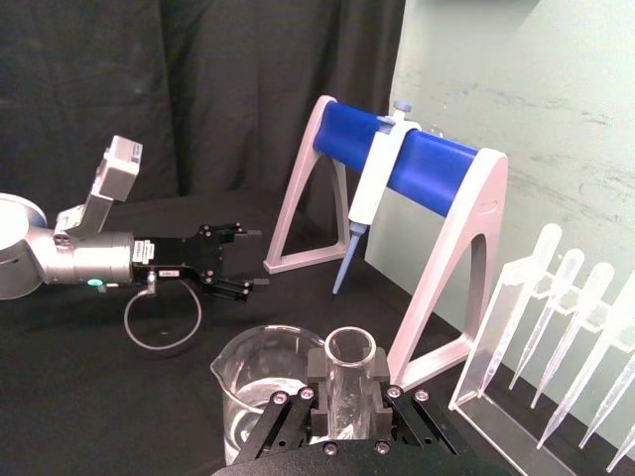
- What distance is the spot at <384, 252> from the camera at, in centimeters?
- About 108.3 centimeters.
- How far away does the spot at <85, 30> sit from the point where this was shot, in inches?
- About 24.8 inches.
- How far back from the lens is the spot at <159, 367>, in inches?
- About 17.4 inches.
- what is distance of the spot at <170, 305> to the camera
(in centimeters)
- About 53.2 centimeters.
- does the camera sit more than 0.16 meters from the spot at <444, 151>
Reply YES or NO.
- YES.
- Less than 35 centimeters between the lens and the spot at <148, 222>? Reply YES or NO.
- NO.
